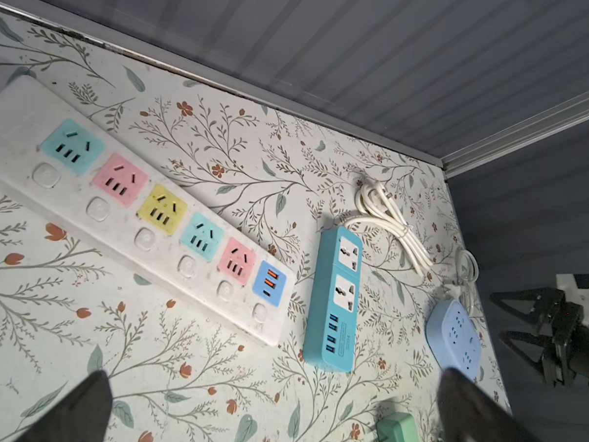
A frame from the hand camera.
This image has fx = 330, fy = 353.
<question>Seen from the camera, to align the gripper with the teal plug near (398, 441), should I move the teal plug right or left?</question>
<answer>left</answer>
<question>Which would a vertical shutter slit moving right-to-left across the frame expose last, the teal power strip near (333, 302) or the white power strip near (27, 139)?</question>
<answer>the white power strip</answer>
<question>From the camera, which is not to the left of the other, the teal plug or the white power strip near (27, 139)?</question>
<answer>the teal plug</answer>
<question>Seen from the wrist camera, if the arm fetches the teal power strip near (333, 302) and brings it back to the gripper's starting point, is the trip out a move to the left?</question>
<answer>no</answer>
